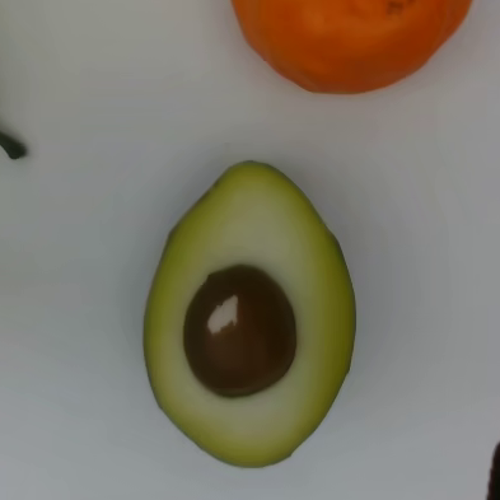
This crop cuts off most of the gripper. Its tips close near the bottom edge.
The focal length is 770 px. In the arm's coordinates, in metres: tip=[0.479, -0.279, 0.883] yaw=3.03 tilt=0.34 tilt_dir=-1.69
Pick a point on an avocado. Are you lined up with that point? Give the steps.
Avocado: pixel (250, 313)
Going straight down, the gripper lands at: (176, 365)
Error right in the picture ~ 0.021 m
Error up in the picture ~ 0.017 m
Picture right, in the arm's axes = (cos(yaw), sin(yaw)) = (cos(3.03), sin(3.03)) = (-0.994, 0.111)
Picture up, in the arm's axes = (-sin(yaw), cos(yaw)) = (-0.111, -0.994)
Move = error right * picture right + error up * picture up = 0.021 * (-0.994, 0.111) + 0.017 * (-0.111, -0.994) = (-0.023, -0.015) m
Target = tip + move = (0.479, -0.279) + (-0.023, -0.015) = (0.456, -0.294) m
Length of the move = sqrt((-0.023)**2 + (-0.015)**2) = 0.027 m
Lined up (within 0.02 m)? 0.027 >= 0.02, so no
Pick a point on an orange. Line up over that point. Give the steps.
Orange: pixel (353, 24)
Going straight down, the gripper lands at: (176, 365)
Error right in the picture ~ 0.051 m
Error up in the picture ~ 0.100 m
Picture right, in the arm's axes = (cos(yaw), sin(yaw)) = (cos(3.03), sin(3.03)) = (-0.994, 0.111)
Picture up, in the arm's axes = (-sin(yaw), cos(yaw)) = (-0.111, -0.994)
Move = error right * picture right + error up * picture up = 0.051 * (-0.994, 0.111) + 0.100 * (-0.111, -0.994) = (-0.062, -0.094) m
Target = tip + move = (0.479, -0.279) + (-0.062, -0.094) = (0.417, -0.373) m
Length of the move = sqrt((-0.062)**2 + (-0.094)**2) = 0.113 m
Lined up to begin with (within 0.02 m)? 0.113 >= 0.02, so no
